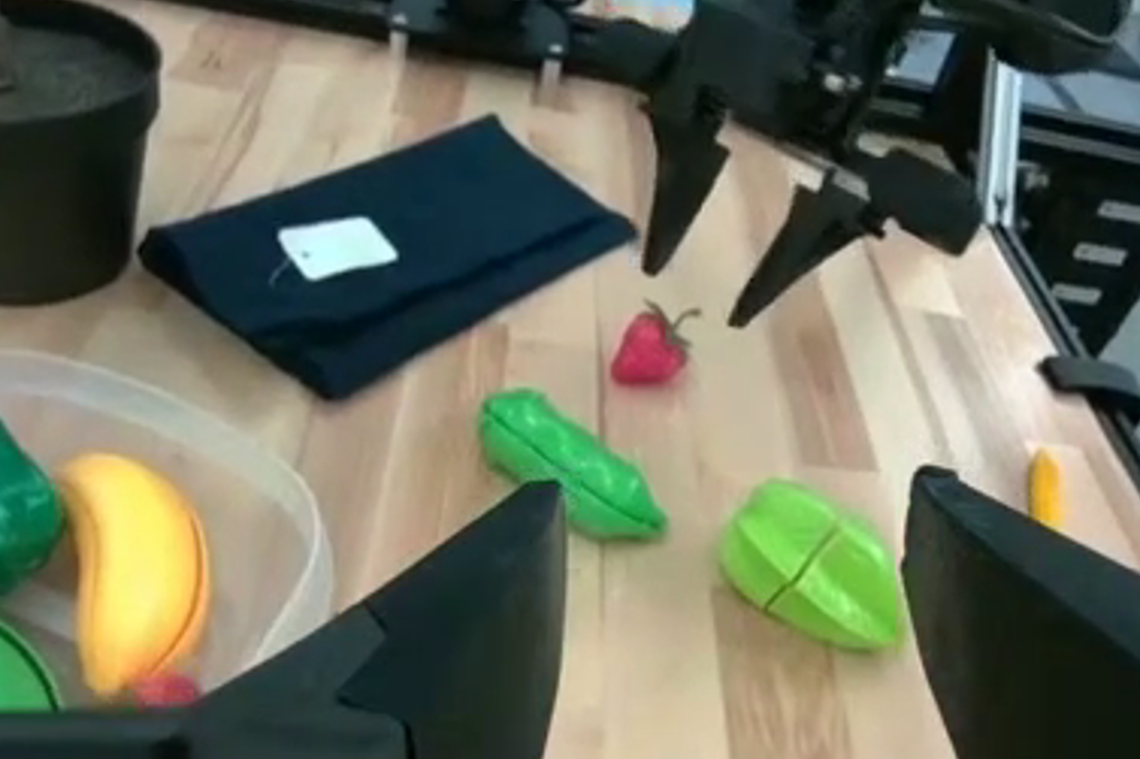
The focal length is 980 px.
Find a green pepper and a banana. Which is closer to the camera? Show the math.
Green pepper: at (539, 446), depth ≈ 39.1 cm
Banana: at (128, 509), depth ≈ 30.9 cm
Comparison: 30.9 < 39.1
Closer: banana
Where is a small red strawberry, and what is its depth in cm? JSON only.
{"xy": [651, 355], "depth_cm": 45.8}
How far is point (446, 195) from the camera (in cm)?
54.2
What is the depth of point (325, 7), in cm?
68.3
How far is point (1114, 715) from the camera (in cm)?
6.5
